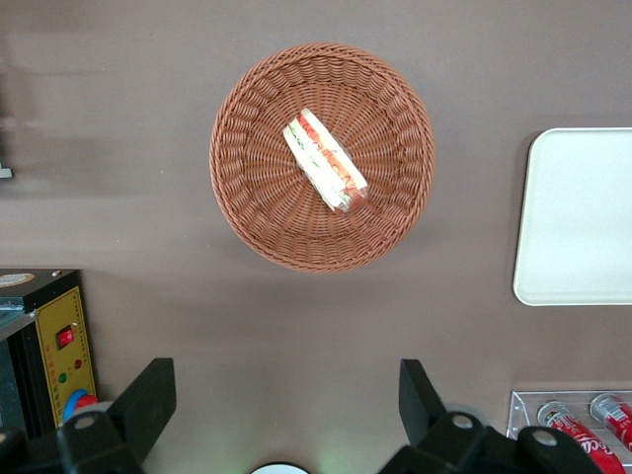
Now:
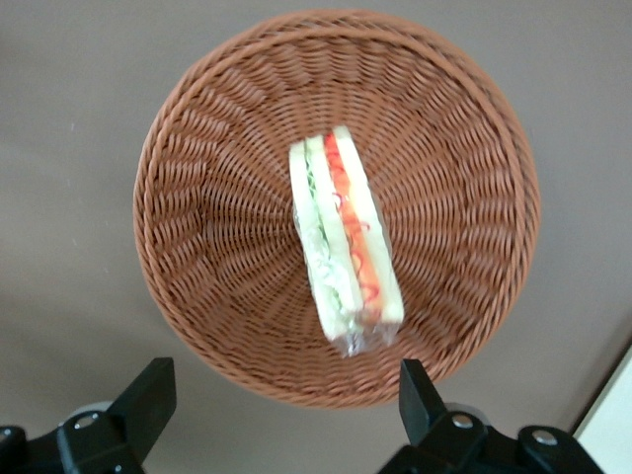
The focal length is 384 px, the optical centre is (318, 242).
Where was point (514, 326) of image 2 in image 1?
[454, 182]
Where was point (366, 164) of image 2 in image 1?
[326, 123]
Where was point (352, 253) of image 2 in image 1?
[332, 166]
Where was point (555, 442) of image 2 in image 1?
on the gripper
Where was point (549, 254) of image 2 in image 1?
[454, 131]
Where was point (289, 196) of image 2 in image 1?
[293, 158]
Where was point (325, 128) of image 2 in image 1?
[297, 114]
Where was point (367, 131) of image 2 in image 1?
[320, 106]
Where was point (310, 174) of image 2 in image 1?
[298, 139]
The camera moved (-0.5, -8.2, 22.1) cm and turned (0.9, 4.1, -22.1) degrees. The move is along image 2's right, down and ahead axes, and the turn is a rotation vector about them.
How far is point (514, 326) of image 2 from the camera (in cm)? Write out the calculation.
Same point in image 1: (454, 182)
Lens distortion: small
Without the rotation = (454, 182) rotated by (-0.9, -4.1, 22.1) degrees = (435, 238)
Shift in y = 238 - 326 = -88 px
Pixels from centre = 238 - 242 = -4 px
Depth = (focal length × move down - pixels from centre × move ahead) / shift = (384 × (-8.2) - (-4) × 22.1) / (-88) = (-3148.8 - (-88.4)) / (-88) = -3060.4 / (-88) = 34.8 cm
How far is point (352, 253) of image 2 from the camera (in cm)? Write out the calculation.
Same point in image 1: (332, 166)
Lens distortion: small
Without the rotation = (332, 166) rotated by (-0.9, -4.1, 22.1) degrees = (331, 178)
Shift in y = 178 - 253 = -75 px
Pixels from centre = 178 - 242 = -64 px
Depth = (focal length × move down - pixels from centre × move ahead) / shift = (384 × (-8.2) - (-64) × 22.1) / (-75) = (-3148.8 - (-1414.4)) / (-75) = -1734.4 / (-75) = 23.1 cm
